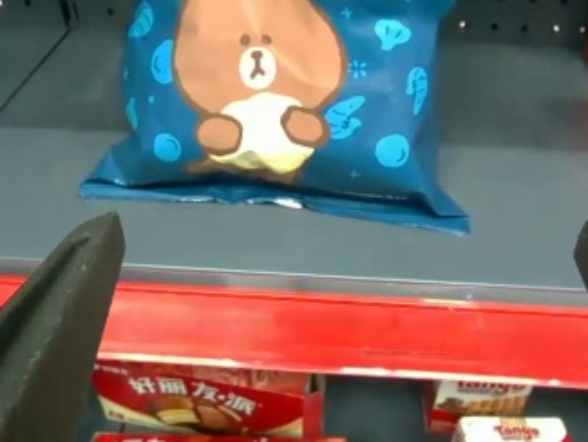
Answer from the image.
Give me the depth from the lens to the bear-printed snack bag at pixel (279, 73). 10.2 in
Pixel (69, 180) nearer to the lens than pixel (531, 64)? Yes
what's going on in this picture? a blue bag with a cartoon bear on it sits on a grey store shelf with a red front edge, with some boxed snacks on the shelf below and dark gripper fingers at the sides.
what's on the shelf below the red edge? some boxed snacks
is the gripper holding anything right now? no, the gripper is open and isn't holding anything.
